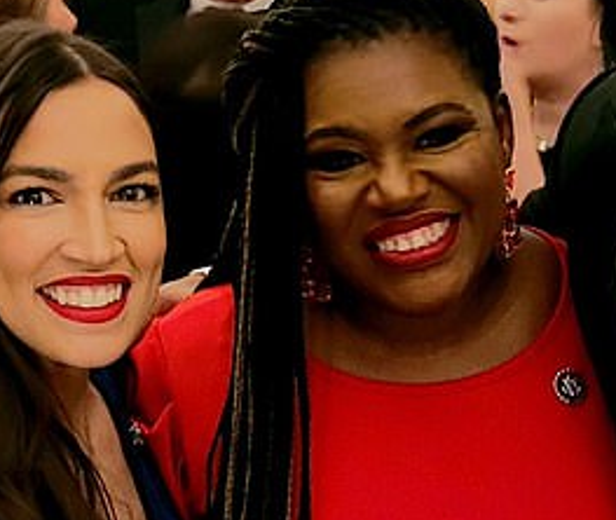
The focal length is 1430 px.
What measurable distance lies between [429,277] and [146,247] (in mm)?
314

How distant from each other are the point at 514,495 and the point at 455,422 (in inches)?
4.0

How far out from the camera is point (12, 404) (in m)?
1.45

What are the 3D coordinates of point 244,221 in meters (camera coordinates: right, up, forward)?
(-0.07, 0.04, 1.60)

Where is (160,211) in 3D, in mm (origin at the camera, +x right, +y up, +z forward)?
(-157, 51, 1519)

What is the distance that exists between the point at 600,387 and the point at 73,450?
0.61 meters

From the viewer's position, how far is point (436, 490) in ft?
5.15

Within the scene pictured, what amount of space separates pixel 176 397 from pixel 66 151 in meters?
0.40

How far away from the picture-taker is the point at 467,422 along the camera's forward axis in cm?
161

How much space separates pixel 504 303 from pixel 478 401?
144mm

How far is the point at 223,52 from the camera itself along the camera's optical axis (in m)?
2.40

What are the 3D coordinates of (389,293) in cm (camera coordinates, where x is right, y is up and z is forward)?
(9, -4, 157)

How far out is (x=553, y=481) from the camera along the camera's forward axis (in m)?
1.59

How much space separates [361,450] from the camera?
1.60m

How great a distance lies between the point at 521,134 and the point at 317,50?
138cm

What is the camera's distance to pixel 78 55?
1.50 meters

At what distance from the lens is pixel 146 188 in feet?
4.93

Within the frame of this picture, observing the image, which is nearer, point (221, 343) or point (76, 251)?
point (76, 251)

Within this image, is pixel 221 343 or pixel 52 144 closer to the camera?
pixel 52 144

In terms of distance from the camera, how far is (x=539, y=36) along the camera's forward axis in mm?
3248
